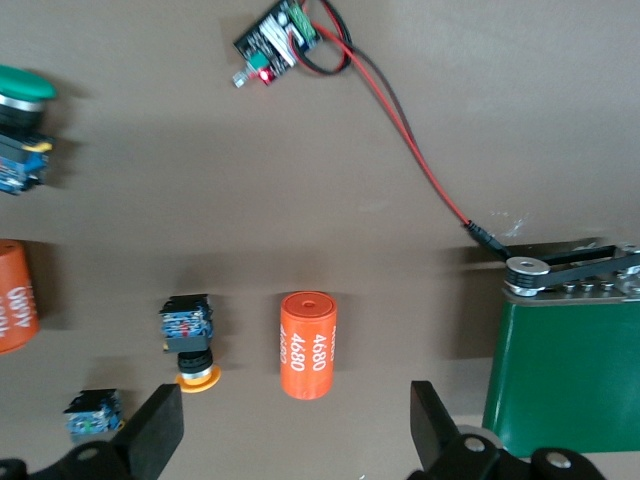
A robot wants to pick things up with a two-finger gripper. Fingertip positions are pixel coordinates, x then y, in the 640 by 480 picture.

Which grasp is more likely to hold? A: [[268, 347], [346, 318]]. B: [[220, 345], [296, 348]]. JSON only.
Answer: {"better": "A", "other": "finger_hits_object"}

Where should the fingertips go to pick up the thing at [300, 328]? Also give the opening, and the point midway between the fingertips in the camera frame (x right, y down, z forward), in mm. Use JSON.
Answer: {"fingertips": [[268, 337], [345, 339]], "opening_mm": 66, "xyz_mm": [-14, 82, 339]}

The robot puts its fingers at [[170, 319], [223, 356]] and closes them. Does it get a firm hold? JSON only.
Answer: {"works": false, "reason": "finger_hits_object"}

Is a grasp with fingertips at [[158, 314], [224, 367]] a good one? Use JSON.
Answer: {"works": false, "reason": "slips"}

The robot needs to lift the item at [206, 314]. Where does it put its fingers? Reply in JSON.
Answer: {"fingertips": [[158, 338], [226, 333]]}

